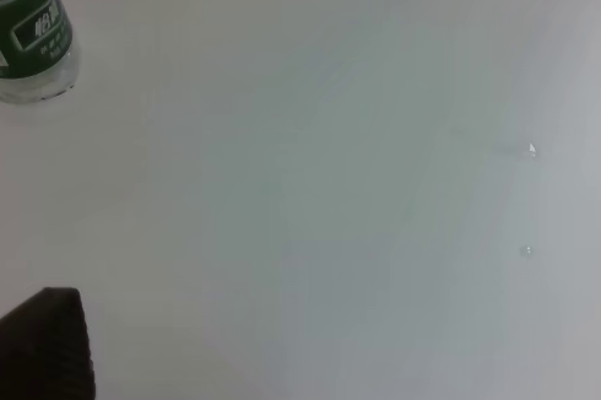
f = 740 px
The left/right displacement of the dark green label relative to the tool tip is 18.1 cm to the left.
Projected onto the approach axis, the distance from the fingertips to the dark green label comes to 29.2 cm.
